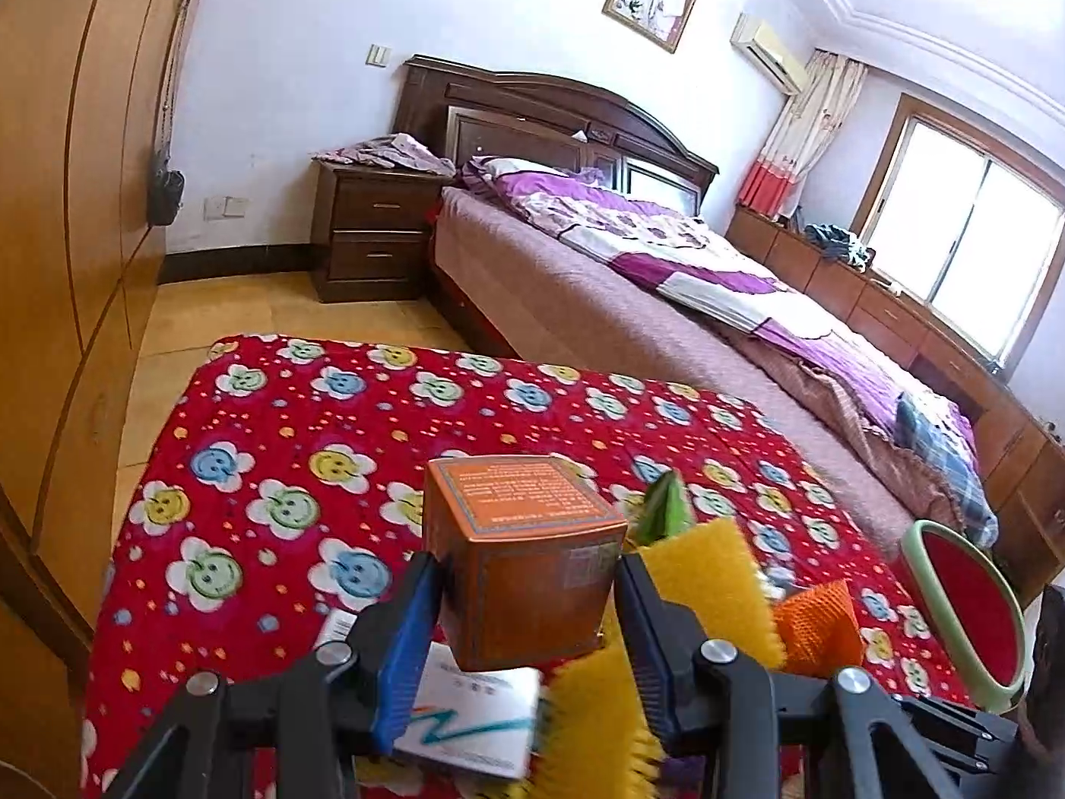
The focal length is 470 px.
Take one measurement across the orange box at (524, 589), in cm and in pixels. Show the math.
Real size ~ 5.9 cm
Edges: (524, 456), (524, 667)
Size in pixels = 667 - 456 = 211 px
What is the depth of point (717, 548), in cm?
19.6
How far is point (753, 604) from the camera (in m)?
0.18
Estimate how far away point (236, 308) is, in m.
1.36
